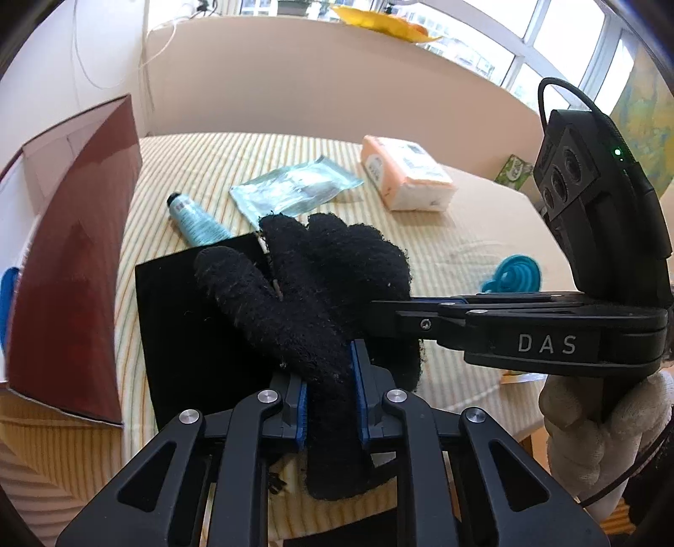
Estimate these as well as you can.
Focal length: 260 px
Input: What's the distance from my viewpoint to the teal funnel @ (514,278)?
Output: About 8.6 inches
Input: Camera-wise, the orange-wrapped tissue pack @ (405,177) or the striped table @ (464,236), which is closer?
Output: The orange-wrapped tissue pack
Input: distance camera the teal tube @ (194,219)
Output: About 7.5 inches
Input: Is the surface at (204,328) farther from the camera than the surface at (317,304), or is it the other way around?
Output: The surface at (204,328)
Input: Check whether the distance from the camera to the fuzzy black glove @ (320,282) is below 3 inches.
Output: No
Input: In this image, which is closer: the surface at (246,244) or the surface at (467,434)?
Output: The surface at (467,434)
